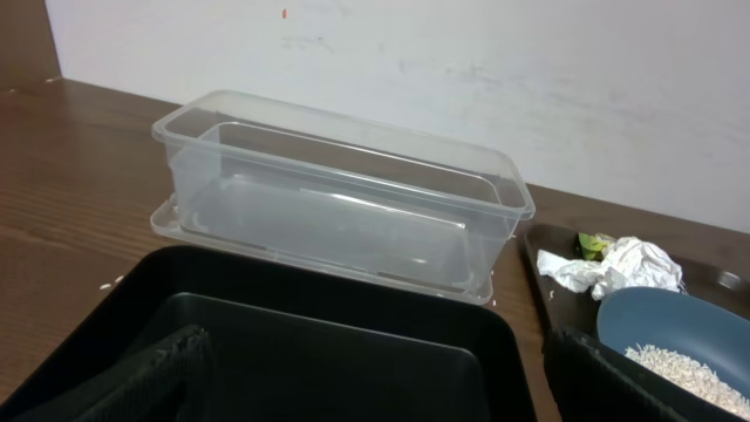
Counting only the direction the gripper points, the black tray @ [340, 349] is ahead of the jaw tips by 5.4 inches.
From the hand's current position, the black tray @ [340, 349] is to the left.
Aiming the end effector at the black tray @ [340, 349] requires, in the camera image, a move down.
